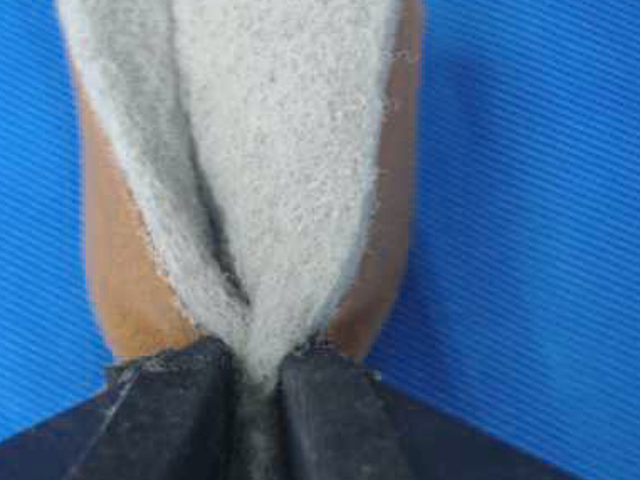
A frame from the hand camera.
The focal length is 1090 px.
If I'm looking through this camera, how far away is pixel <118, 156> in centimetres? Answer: ~15.5 centimeters
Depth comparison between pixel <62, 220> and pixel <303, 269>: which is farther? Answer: Pixel <62, 220>
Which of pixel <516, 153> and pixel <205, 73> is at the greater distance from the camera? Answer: Pixel <516, 153>
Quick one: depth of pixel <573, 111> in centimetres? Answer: ~19.5 centimeters
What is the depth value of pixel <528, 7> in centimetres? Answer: ~19.9 centimeters
